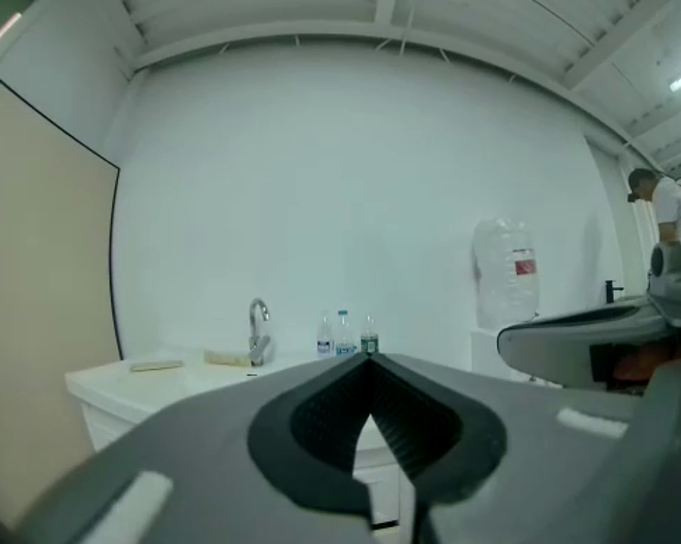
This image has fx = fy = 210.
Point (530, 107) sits 958 millimetres from the camera.
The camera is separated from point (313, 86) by 942 millimetres.
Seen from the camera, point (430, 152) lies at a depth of 914 millimetres.
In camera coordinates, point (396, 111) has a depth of 932 millimetres.
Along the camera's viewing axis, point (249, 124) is 923 millimetres out.
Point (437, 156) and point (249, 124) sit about 1002 millimetres from each other.
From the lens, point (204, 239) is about 885 millimetres away.
